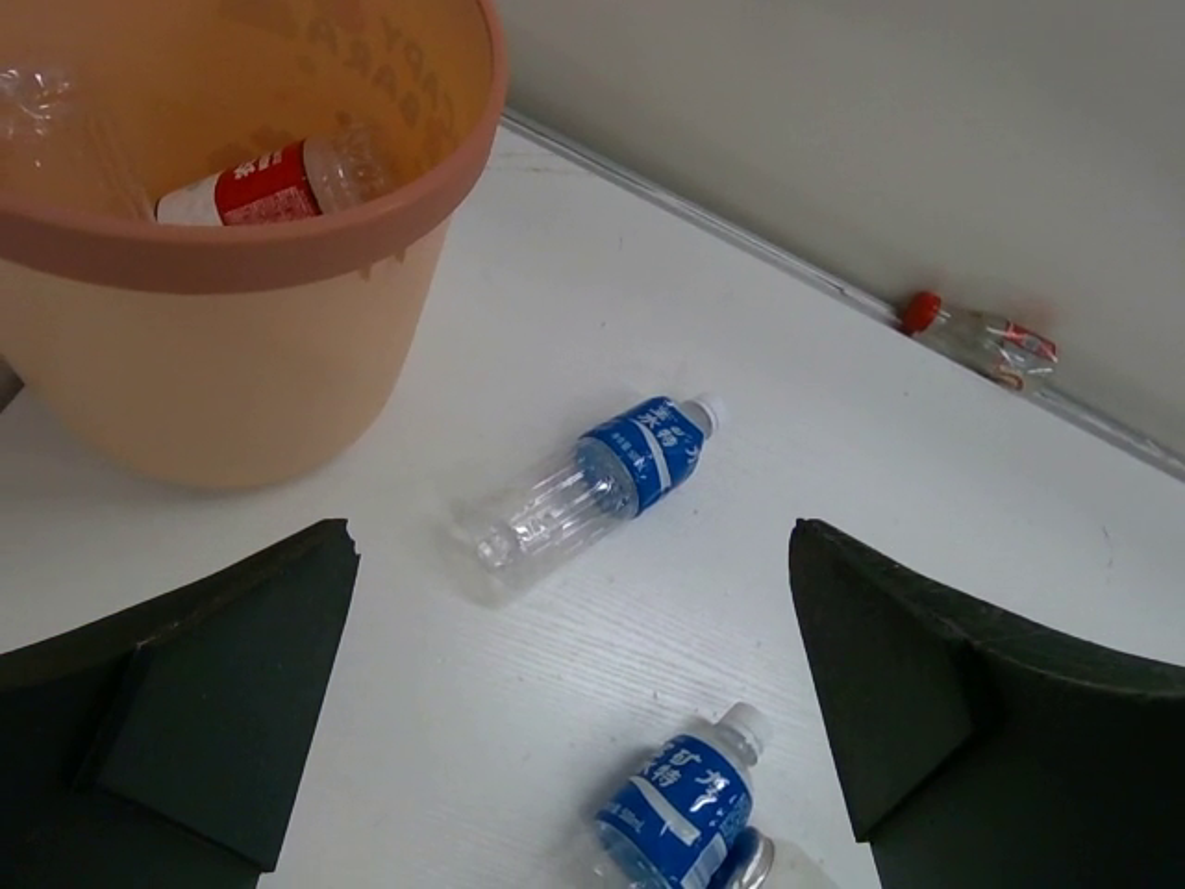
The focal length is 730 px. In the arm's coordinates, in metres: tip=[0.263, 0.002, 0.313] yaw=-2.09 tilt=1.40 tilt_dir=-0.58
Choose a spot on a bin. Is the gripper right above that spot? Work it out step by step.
Bin: at (241, 278)
Spot straight below the gripper: (400, 730)
Offset right in the image ≈ -0.089 m
Offset up in the image ≈ 0.102 m
Image right, in the arm's axes = (cos(yaw), sin(yaw)) = (cos(-2.09), sin(-2.09)) = (-0.496, -0.868)
Image up, in the arm's axes = (-sin(yaw), cos(yaw)) = (0.868, -0.496)
Move = offset right * image right + offset up * image up = -0.089 * (-0.496, -0.868) + 0.102 * (0.868, -0.496) = (0.133, 0.027) m
Goal = tip + move = (0.263, 0.002) + (0.133, 0.027) = (0.396, 0.029) m
Distance to move = sqrt(0.133^2 + 0.027^2) = 0.136 m
Lined up (within 0.02 m)? 0.136 >= 0.02, so no
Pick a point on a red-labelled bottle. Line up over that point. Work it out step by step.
Red-labelled bottle: at (278, 180)
Spot straight below the gripper: (400, 730)
Offset right in the image ≈ -0.107 m
Offset up in the image ≈ 0.237 m
Image right, in the arm's axes = (cos(yaw), sin(yaw)) = (cos(-2.09), sin(-2.09)) = (-0.496, -0.868)
Image up, in the arm's axes = (-sin(yaw), cos(yaw)) = (0.868, -0.496)
Move = offset right * image right + offset up * image up = -0.107 * (-0.496, -0.868) + 0.237 * (0.868, -0.496) = (0.259, -0.025) m
Goal = tip + move = (0.263, 0.002) + (0.259, -0.025) = (0.522, -0.023) m
Distance to move = sqrt(0.259^2 + (-0.025)^2) = 0.260 m
Lined up before the move (within 0.02 m)? 0.260 >= 0.02, so no
